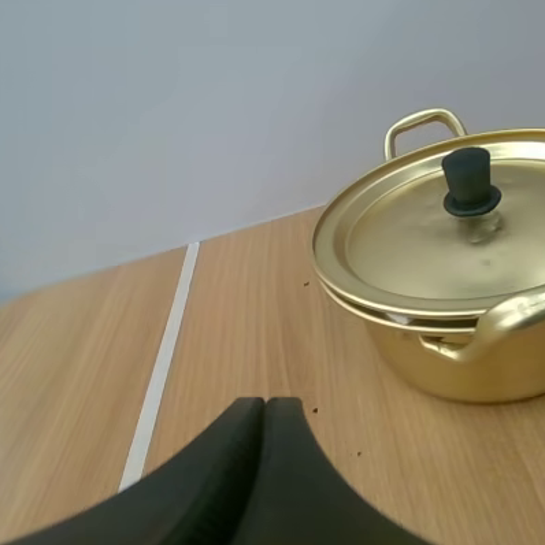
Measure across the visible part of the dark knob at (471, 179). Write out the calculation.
Physical span ≈ 3.2 cm
Endpoints: (470, 147), (473, 215)
Span in the image = √((473 - 470)² + (215 - 147)²) = 68 px
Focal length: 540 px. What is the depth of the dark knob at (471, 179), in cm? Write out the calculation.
Depth = focal length · physical span / span in the image = 540 · 3.2 / 68 = 25.4 cm
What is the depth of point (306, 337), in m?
0.341
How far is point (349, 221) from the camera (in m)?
0.303
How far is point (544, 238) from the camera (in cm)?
23.0
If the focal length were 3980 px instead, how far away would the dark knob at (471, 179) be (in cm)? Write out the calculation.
Depth = focal length · physical span / span in the image = 3980 · 3.2 / 68 = 187.3 cm
